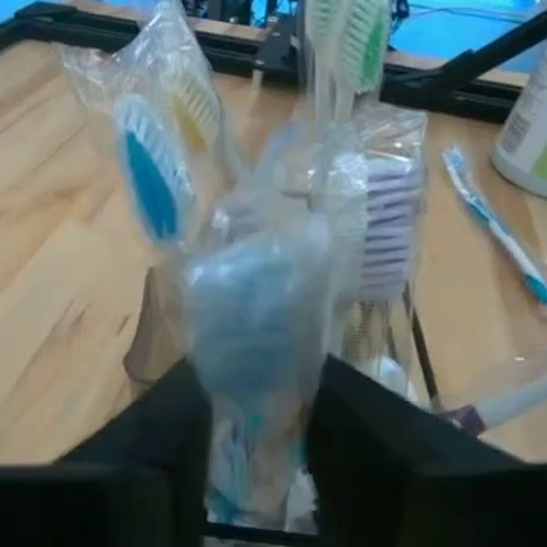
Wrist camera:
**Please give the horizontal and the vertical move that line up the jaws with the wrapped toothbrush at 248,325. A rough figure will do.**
left: 0 centimetres, then up: 2 centimetres

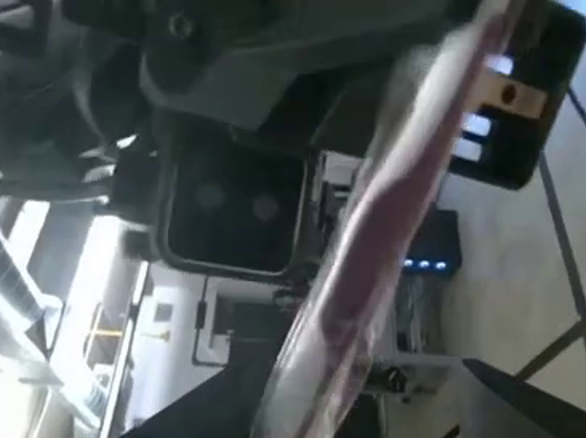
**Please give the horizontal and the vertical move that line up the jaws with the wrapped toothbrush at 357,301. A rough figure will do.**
left: 0 centimetres, then up: 3 centimetres

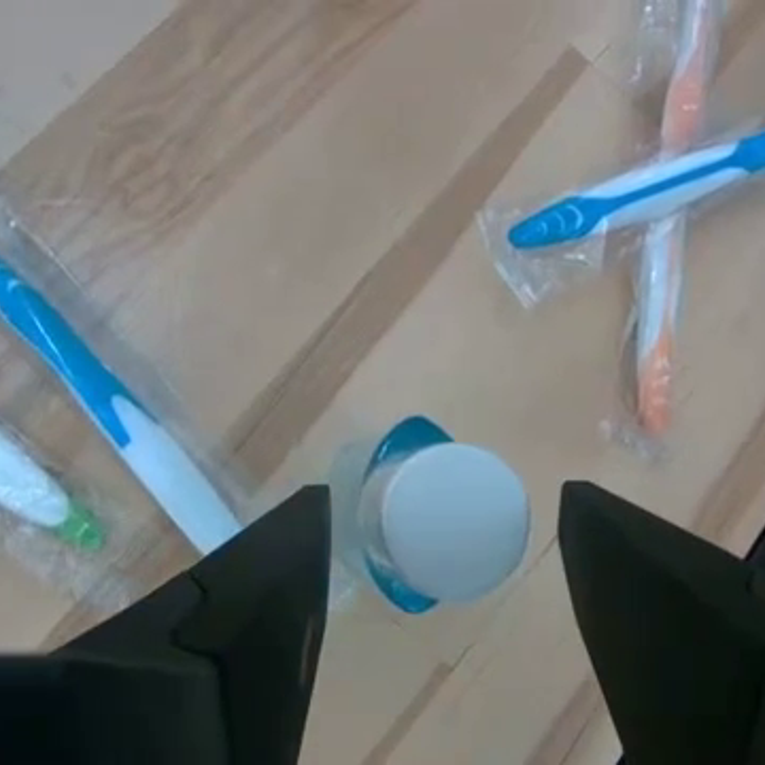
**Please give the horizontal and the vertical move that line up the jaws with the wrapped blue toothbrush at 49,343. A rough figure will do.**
left: 9 centimetres, then up: 1 centimetre

